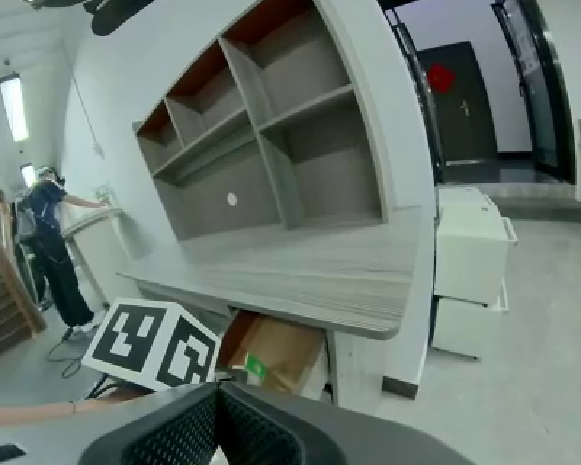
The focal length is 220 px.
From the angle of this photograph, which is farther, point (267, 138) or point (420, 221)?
point (267, 138)

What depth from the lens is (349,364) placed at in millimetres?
341

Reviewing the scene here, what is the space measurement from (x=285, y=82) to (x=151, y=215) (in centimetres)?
110.0

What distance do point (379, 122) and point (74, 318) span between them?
79.31 inches

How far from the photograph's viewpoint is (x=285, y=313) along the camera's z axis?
244 millimetres

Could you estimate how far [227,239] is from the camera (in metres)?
0.71

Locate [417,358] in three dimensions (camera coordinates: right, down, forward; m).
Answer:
(0.441, 0.384, 0.639)

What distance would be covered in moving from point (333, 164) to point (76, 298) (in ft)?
5.92

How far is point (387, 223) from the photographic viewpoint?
471 millimetres

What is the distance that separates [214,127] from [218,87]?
203mm

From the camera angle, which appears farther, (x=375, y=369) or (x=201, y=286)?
(x=375, y=369)

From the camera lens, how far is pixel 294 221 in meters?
0.63

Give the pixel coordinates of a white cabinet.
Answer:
(469, 265)

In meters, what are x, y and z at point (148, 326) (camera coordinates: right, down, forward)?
(-0.097, 0.065, 0.122)

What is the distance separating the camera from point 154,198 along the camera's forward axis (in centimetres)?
110.7

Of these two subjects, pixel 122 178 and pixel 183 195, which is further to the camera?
pixel 122 178

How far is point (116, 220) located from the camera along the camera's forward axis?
1502mm

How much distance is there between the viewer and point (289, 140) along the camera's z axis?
636mm
